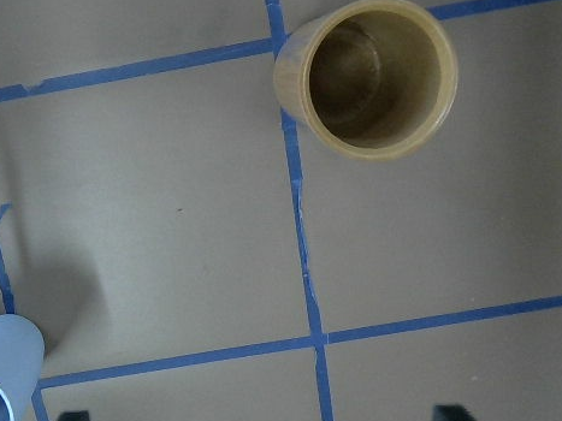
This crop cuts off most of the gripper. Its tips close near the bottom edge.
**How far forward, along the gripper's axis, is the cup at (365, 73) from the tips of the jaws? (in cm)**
25.1

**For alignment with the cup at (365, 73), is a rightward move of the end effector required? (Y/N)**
Y

